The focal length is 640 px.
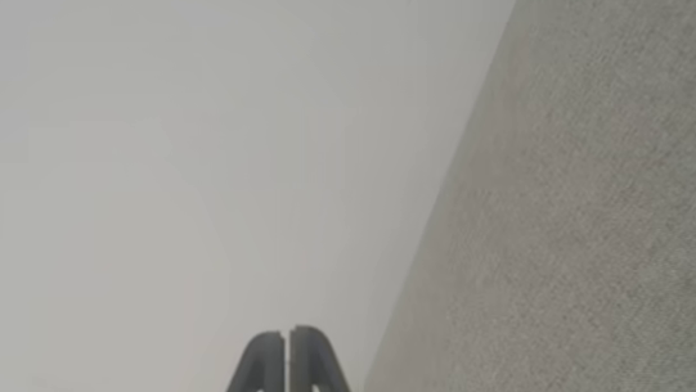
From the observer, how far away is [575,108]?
29.3cm

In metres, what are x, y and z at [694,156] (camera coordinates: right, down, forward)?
(0.110, -0.012, 0.217)

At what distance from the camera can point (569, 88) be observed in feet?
0.997

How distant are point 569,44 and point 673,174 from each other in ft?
0.350

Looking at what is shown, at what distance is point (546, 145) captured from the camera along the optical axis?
311 millimetres

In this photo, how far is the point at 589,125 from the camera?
0.280m

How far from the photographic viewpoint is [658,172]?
0.760 ft

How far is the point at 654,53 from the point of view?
24.7cm

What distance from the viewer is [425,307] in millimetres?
426

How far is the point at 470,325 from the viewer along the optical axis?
35.3 cm

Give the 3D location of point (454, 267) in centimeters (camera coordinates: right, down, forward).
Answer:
(6.3, 4.4, 38.9)

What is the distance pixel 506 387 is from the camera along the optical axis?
300 mm

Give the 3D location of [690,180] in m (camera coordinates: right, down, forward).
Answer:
(0.109, -0.005, 0.216)
